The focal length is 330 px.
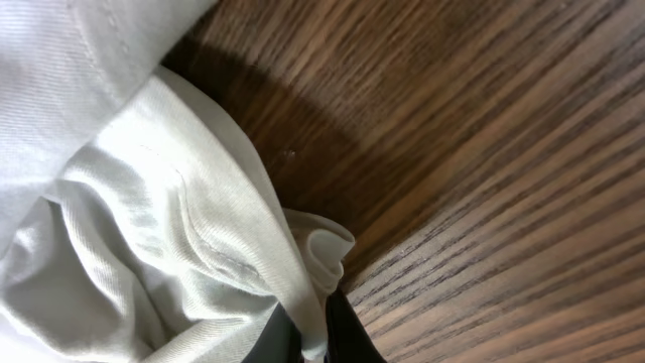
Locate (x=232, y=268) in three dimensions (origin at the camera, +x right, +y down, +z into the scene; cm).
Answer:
(-2.2, 2.2, 8.2)

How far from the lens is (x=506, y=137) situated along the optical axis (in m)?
0.064

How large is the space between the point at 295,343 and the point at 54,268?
8.0cm

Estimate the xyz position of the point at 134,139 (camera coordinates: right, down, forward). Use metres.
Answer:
(-0.040, -0.009, 0.071)

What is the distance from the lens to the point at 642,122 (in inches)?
2.25

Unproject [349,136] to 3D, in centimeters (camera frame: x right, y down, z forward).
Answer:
(0.6, -1.0, 7.1)

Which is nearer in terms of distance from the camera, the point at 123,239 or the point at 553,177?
the point at 553,177

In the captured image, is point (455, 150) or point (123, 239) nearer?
point (455, 150)

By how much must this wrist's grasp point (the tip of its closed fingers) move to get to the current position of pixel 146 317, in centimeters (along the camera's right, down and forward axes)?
(-5.4, 0.8, 0.7)

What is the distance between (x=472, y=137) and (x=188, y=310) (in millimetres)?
87

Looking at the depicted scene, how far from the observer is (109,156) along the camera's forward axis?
0.247 ft

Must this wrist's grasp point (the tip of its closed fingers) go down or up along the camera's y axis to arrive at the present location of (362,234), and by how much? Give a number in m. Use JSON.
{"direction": "up", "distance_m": 0.021}

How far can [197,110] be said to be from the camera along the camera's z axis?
0.067 meters

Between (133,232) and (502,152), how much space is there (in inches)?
3.52

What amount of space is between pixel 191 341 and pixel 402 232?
0.070 metres

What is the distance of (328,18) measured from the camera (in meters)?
0.061

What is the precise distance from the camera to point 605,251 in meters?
0.071

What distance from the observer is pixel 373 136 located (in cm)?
7.0

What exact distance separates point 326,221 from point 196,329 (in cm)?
5.2

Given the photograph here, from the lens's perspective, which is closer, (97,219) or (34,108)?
(34,108)

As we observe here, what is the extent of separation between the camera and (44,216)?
3.41 inches

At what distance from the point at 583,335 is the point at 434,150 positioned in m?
0.066

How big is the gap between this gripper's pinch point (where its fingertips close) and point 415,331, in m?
0.031

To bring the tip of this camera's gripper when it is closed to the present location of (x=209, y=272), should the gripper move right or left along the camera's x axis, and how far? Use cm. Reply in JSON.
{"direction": "left", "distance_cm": 2.8}

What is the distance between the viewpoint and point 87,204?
8.5 cm
